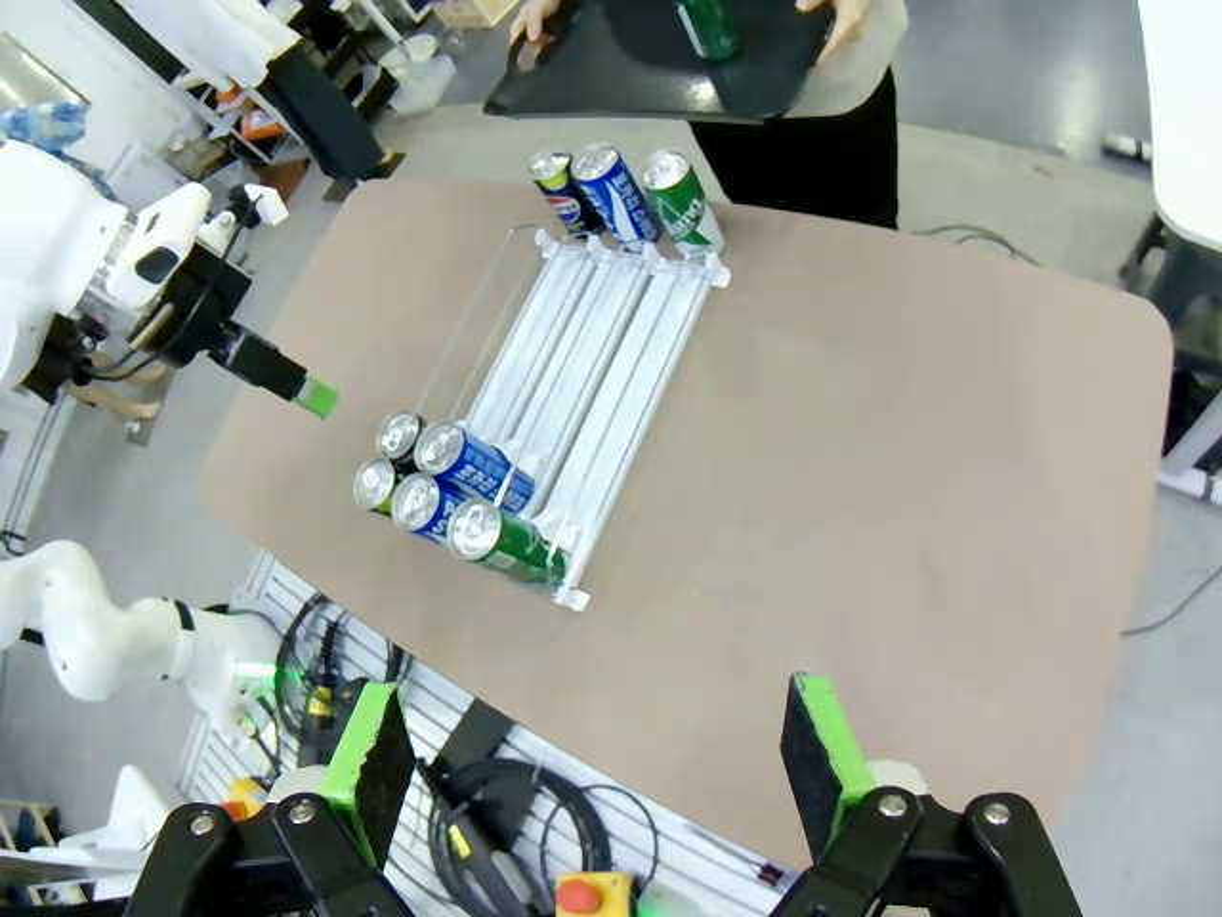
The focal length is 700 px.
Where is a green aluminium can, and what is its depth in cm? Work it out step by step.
Pixel: (489, 535)
Edges: (497, 568), (522, 519)
Size in the image = sqrt((522 - 497)^2 + (568 - 519)^2) = 55 px
Actual size: about 4.6 cm
Distance = focal length * actual size / size in the image = 700 * 4.6 / 55 = 58.5 cm
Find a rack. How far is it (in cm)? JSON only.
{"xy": [569, 390], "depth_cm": 73.1}
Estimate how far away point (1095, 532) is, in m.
0.487
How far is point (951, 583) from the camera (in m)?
0.527
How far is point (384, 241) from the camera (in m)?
0.970
